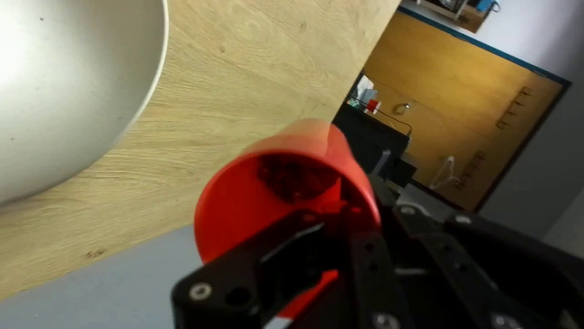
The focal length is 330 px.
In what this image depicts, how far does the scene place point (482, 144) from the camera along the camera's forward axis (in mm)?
3020

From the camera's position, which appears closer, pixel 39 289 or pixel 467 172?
pixel 39 289

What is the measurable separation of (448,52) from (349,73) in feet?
9.04

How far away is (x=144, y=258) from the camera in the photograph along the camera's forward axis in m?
0.41

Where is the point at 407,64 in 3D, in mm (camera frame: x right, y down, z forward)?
(1078, -969, 3188)

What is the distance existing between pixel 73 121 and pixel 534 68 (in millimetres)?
3555

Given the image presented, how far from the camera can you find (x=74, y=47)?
0.648 feet

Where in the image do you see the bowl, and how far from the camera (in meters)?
(68, 91), 0.200 meters

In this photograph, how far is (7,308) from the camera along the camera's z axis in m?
0.28

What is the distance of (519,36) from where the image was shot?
2933 millimetres

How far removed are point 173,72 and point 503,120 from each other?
10.882 feet

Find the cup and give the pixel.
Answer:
[242,200]

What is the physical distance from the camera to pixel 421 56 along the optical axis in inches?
124.02

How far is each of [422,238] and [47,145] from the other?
0.665 ft

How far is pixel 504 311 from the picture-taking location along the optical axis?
71 millimetres

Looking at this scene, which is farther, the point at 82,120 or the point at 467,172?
the point at 467,172

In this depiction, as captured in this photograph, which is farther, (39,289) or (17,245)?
(39,289)

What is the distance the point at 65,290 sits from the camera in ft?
1.05

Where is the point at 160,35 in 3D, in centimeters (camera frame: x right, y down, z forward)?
(-7.5, -7.4, 18.9)
